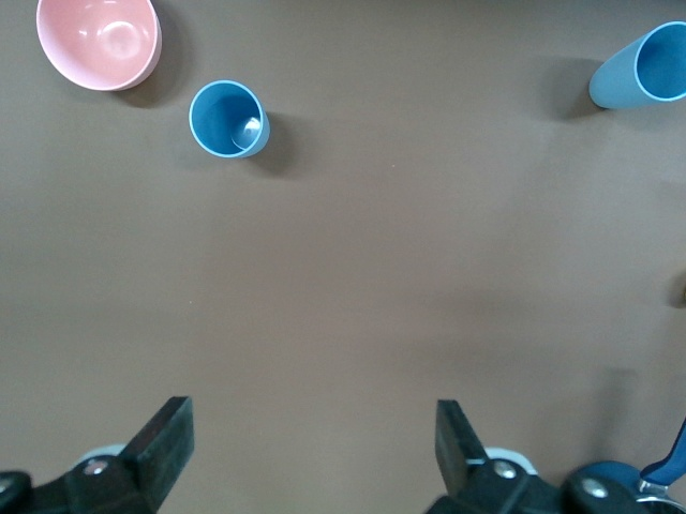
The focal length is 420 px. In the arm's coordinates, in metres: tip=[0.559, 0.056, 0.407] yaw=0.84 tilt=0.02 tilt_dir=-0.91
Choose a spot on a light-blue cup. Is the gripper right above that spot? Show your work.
Light-blue cup: pixel (227, 117)
Spot straight below the gripper: (336, 260)
Offset right in the image ≈ -0.132 m
Offset up in the image ≈ 0.188 m
Image right, in the arm's axes = (cos(yaw), sin(yaw)) = (cos(0.84), sin(0.84)) = (0.667, 0.745)
Image up, in the arm's axes = (-sin(yaw), cos(yaw)) = (-0.745, 0.667)
Move = offset right × image right + offset up × image up = -0.132 × (0.667, 0.745) + 0.188 × (-0.745, 0.667) = (-0.228, 0.027) m
Goal = tip + move = (0.559, 0.056) + (-0.228, 0.027) = (0.331, 0.083) m
Length of the move = √((-0.228)² + 0.027²) = 0.230 m
Lined up (within 0.02 m)? 0.230 ≥ 0.02, so no
